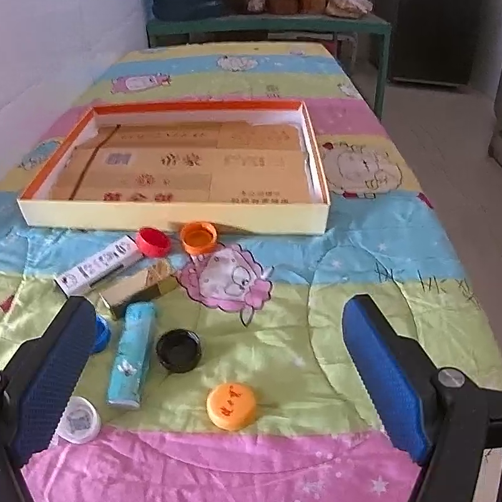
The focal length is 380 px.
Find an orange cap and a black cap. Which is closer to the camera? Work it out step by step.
Orange cap: at (200, 237), depth ~ 33.7 cm
Black cap: at (180, 349), depth ~ 24.7 cm
Comparison: 24.7 < 33.7
Answer: black cap
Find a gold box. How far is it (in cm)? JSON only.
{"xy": [139, 289], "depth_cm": 27.7}
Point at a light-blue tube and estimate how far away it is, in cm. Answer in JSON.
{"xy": [133, 351], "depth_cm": 23.9}
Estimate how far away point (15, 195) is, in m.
0.410
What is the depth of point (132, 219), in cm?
34.4
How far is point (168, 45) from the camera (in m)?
1.258
